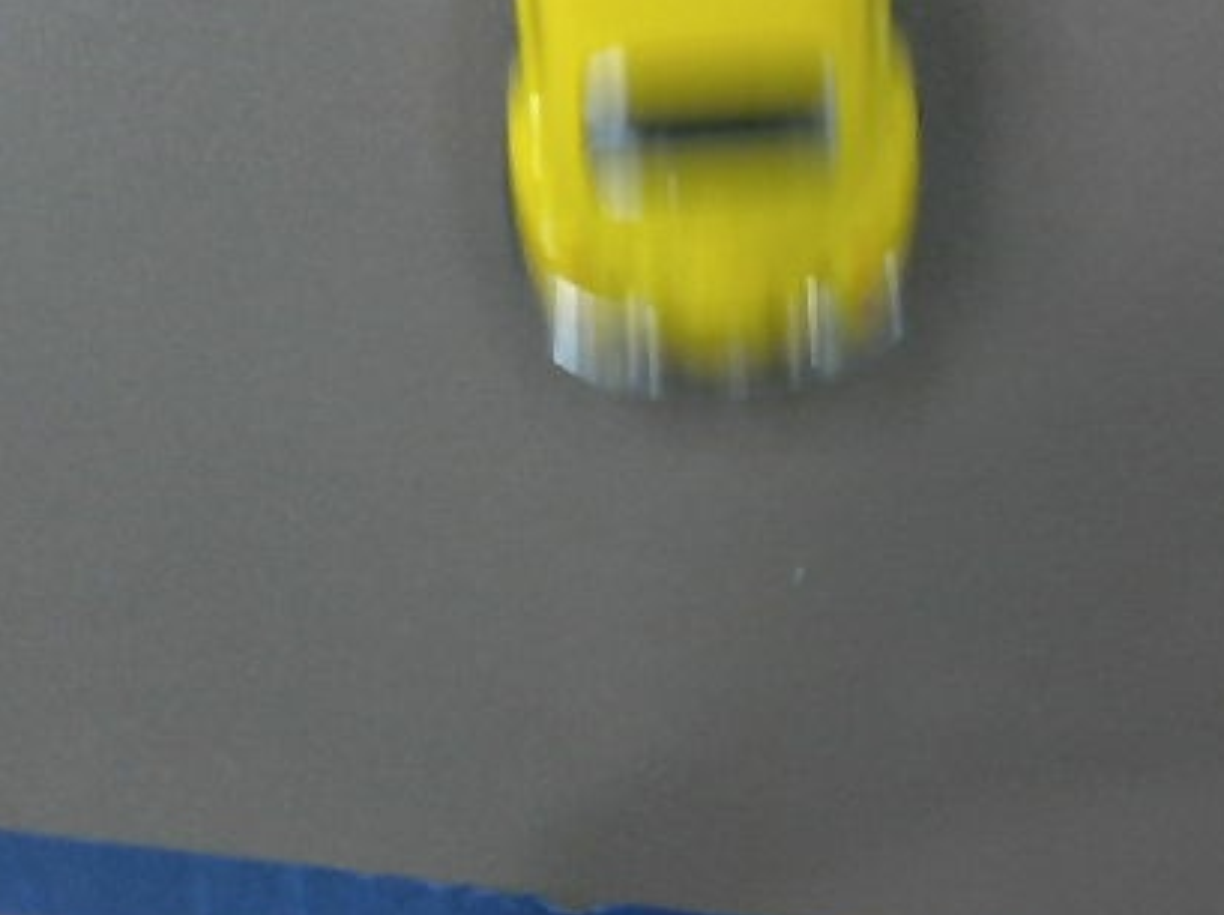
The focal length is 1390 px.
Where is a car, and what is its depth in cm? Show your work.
Position in the image: (704, 52)
Edges: (515, 31), (889, 10)
Span in the image = sqrt((889 - 515)^2 + (31 - 10)^2) = 375 px
Actual span: about 4.2 cm
Distance = focal length * actual span / span in the image = 1390 * 4.2 / 375 = 15.6 cm
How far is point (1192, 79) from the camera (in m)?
0.178
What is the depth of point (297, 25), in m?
0.185
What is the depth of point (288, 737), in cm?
17.2
